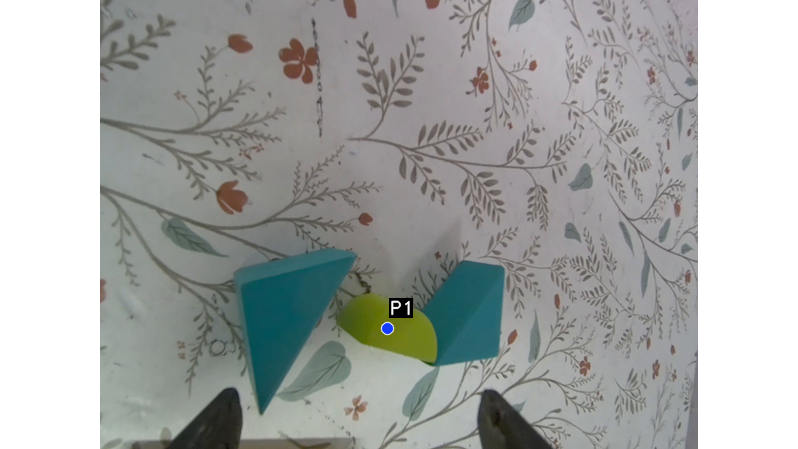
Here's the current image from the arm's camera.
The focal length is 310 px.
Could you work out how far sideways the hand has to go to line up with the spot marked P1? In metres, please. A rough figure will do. 0.01 right
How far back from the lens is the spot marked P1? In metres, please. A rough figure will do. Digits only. 0.12
